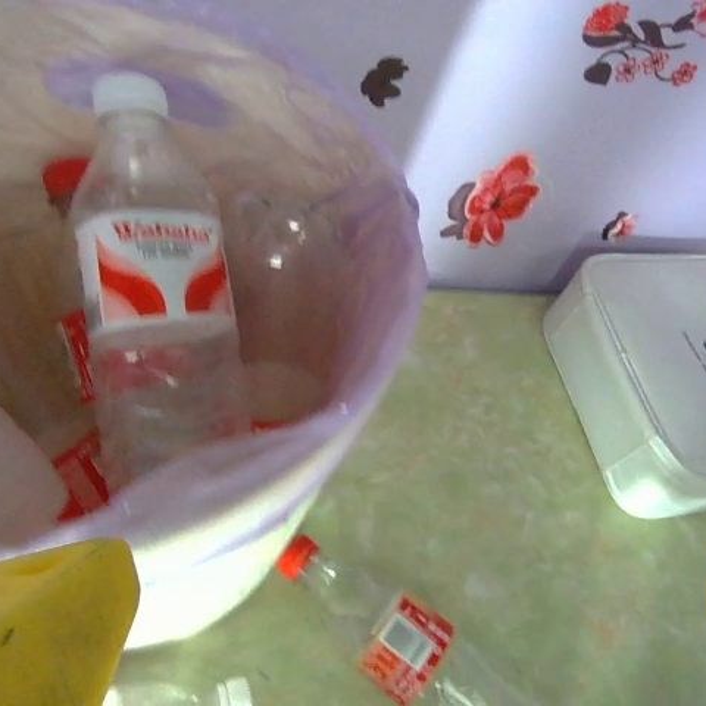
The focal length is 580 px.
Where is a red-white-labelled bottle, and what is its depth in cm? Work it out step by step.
Position in the image: (403, 643)
Edge pixels: (365, 673), (430, 604)
Size in the image = √((430 - 365)² + (673 - 604)²) = 95 px
Real size ≈ 5.9 cm
Depth = focal length × real size / size in the image = 580 × 5.9 / 95 = 36.0 cm
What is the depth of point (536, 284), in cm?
68.5
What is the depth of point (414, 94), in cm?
45.3
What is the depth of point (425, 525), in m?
0.486
